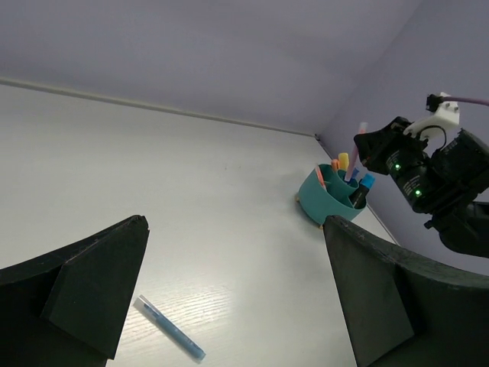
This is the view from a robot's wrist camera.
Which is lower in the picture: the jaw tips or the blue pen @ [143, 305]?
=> In the picture, the blue pen @ [143, 305] appears lower than the jaw tips.
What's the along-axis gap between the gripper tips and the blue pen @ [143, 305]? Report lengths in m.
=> Approx. 0.049 m.
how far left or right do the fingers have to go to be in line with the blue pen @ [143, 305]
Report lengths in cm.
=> My estimate is 13.5 cm to the left.
